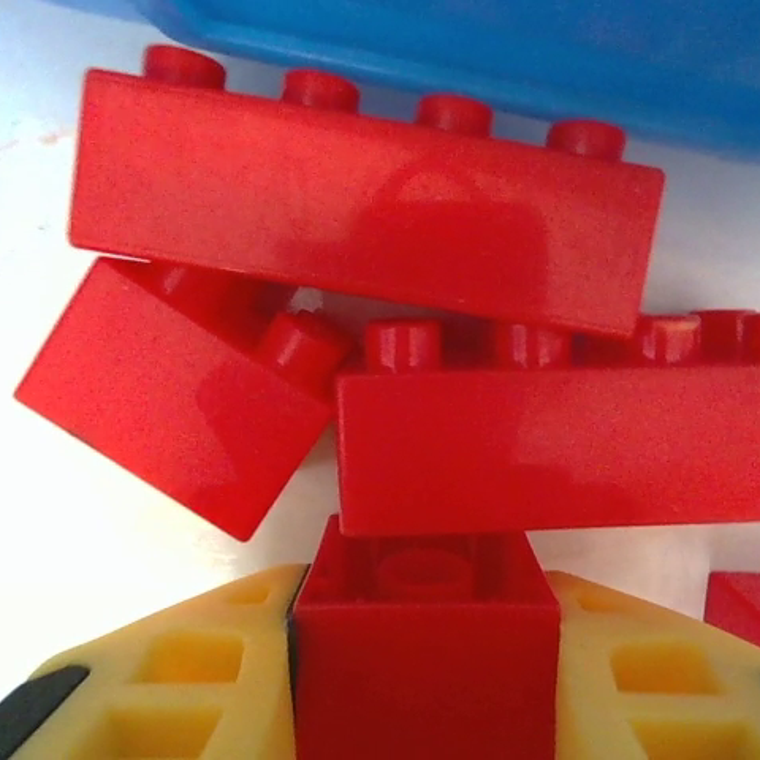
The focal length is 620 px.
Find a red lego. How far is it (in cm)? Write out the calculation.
Location: (298, 190)
Endpoints: (79, 140), (652, 237)
Span in the image = sqrt((652 - 79)^2 + (237 - 140)^2) = 581 px
Actual span: about 6.4 cm
Depth = focal length * actual span / span in the image = 620 * 6.4 / 581 = 6.8 cm
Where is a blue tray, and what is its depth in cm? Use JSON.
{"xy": [632, 72], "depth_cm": 6.6}
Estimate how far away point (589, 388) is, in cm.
7.1
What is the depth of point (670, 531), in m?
0.106
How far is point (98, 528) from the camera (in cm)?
10.3
